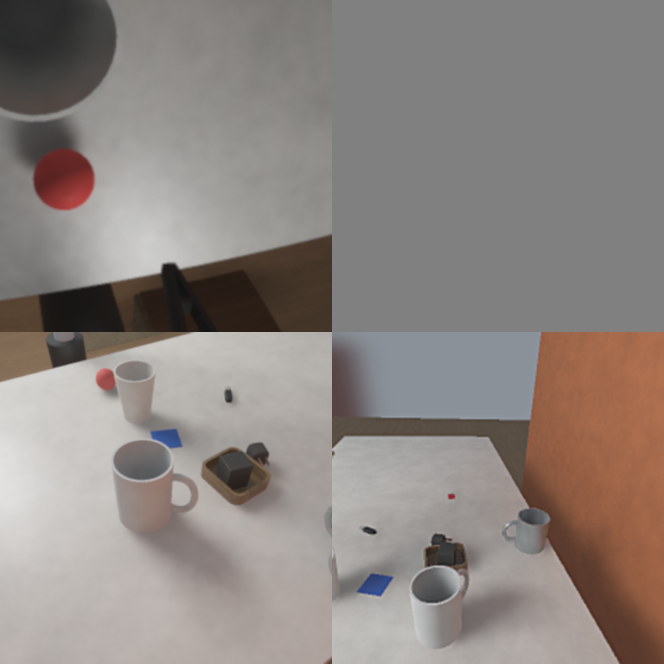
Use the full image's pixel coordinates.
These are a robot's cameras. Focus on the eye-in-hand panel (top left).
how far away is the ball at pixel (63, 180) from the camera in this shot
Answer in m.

roughly 0.260 m

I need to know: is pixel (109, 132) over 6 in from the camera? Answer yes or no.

yes

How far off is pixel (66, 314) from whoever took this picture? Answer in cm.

roughly 40.0 cm

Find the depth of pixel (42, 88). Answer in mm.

roughly 199 mm

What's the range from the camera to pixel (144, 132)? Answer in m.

roughly 0.310 m

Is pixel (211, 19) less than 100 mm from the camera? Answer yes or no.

no

